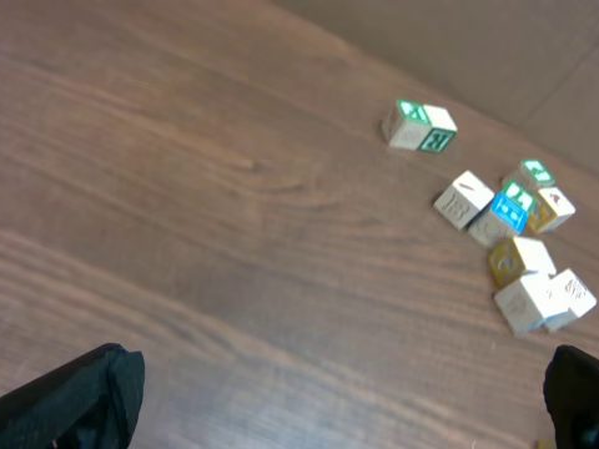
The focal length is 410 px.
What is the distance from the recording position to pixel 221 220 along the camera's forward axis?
25.3 centimetres

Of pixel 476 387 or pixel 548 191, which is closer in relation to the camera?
pixel 476 387

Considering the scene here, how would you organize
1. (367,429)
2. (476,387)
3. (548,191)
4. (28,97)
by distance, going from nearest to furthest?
1. (367,429)
2. (476,387)
3. (28,97)
4. (548,191)

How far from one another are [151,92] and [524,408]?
1.082ft

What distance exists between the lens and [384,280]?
0.869 ft

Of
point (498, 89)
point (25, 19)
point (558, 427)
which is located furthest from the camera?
point (498, 89)

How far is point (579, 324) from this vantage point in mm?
298

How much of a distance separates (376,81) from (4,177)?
13.44 inches

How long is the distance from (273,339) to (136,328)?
6.7 centimetres

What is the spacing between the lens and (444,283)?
0.919ft

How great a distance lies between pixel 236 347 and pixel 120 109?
183mm

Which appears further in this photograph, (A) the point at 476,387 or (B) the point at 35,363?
(A) the point at 476,387

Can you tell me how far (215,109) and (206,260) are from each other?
13.7 centimetres

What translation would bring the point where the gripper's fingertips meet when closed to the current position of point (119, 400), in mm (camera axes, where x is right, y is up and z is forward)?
(-47, -6, -1)

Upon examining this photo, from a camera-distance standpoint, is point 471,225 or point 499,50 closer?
point 471,225

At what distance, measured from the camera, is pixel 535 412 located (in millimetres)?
238

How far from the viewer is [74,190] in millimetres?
233

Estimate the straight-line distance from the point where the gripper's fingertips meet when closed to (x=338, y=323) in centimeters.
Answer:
14.2

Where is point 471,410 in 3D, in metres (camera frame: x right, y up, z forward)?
(0.099, -0.108, 0.225)

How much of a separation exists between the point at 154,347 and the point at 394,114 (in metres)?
0.27

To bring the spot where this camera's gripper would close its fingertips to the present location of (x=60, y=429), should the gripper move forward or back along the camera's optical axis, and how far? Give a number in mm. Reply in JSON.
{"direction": "back", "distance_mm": 18}

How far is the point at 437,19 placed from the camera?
43.4 centimetres

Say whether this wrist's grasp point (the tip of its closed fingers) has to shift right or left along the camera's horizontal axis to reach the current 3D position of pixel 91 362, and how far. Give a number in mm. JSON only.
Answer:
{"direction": "left", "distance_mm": 49}

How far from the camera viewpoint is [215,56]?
360 mm

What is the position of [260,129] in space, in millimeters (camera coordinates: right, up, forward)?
(-30, 74, 319)

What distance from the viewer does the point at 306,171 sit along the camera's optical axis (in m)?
0.31

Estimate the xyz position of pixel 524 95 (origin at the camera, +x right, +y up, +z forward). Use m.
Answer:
(0.264, 0.152, 0.454)
